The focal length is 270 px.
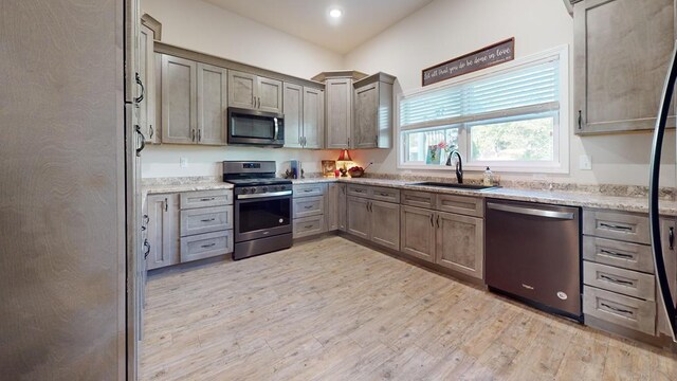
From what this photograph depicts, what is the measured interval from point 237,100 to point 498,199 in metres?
3.21

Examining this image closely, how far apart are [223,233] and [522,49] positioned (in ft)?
12.4

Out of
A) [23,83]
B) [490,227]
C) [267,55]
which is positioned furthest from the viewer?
[267,55]

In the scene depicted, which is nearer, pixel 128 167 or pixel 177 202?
pixel 128 167

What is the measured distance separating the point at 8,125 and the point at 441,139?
3.70 metres

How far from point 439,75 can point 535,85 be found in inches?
45.0

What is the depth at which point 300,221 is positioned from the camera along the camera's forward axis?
3.91 metres

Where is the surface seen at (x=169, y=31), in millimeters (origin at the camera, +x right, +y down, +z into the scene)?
(-2058, -1942, 3297)

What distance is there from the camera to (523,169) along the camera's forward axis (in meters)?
2.76

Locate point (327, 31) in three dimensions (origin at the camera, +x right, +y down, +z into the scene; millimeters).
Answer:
(-176, -2517, 4273)

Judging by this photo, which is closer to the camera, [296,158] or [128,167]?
[128,167]

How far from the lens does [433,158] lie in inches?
144

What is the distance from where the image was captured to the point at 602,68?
201 cm

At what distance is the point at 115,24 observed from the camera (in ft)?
2.80

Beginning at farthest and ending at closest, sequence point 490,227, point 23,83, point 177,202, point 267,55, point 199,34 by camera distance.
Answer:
point 267,55 > point 199,34 > point 177,202 > point 490,227 > point 23,83

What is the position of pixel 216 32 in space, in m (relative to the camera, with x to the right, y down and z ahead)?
(-1.65, -2.14, 3.66)

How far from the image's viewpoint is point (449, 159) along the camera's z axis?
337 cm

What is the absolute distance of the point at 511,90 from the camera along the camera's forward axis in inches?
112

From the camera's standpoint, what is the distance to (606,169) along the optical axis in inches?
88.3

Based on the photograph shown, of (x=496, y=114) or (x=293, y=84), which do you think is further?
(x=293, y=84)

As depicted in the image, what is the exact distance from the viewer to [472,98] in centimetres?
318

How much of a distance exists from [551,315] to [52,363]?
282cm

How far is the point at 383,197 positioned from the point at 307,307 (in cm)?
176
